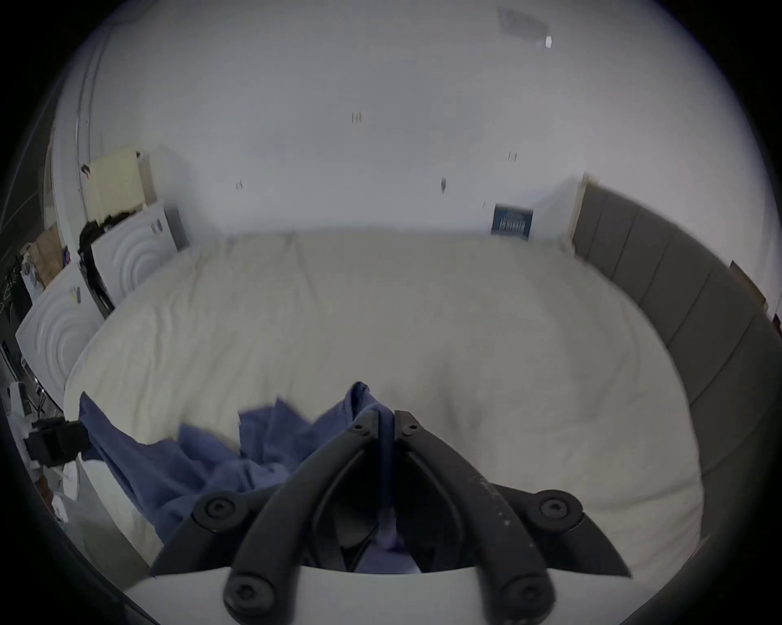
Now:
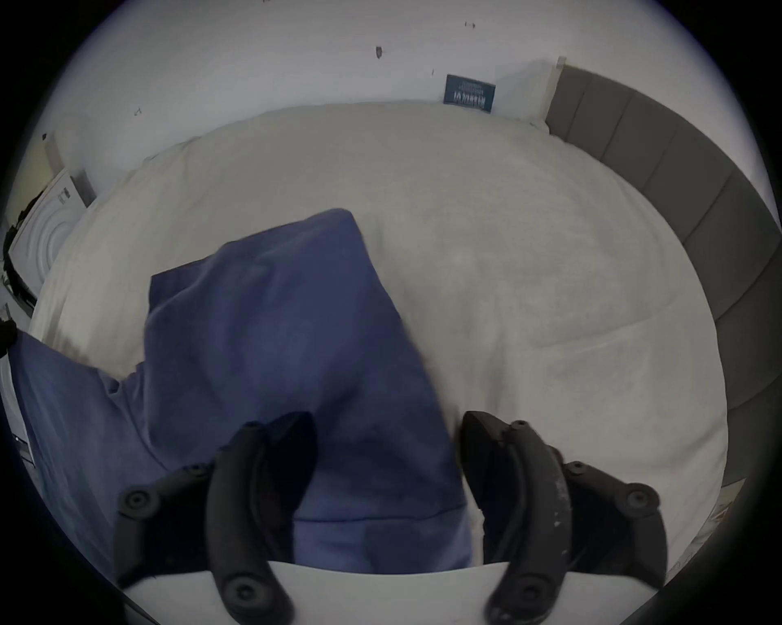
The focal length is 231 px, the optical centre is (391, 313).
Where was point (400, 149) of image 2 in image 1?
[461, 315]
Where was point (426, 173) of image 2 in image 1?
[474, 339]
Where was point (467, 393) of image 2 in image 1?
[478, 439]
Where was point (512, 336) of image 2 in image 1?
[498, 422]
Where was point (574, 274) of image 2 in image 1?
[537, 396]
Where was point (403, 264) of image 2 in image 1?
[461, 393]
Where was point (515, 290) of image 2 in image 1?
[503, 405]
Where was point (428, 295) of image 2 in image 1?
[469, 406]
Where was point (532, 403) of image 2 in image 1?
[502, 446]
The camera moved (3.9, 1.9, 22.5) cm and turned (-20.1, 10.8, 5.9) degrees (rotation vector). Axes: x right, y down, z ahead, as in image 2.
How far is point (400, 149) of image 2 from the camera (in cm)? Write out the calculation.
Match in image 1: (461, 315)
Lens distortion: too large to triangulate
Depth by eye ≈ 21.8 cm
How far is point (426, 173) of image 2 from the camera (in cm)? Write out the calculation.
Match in image 1: (474, 339)
Lens distortion: too large to triangulate
Depth by eye ≈ 18.6 cm
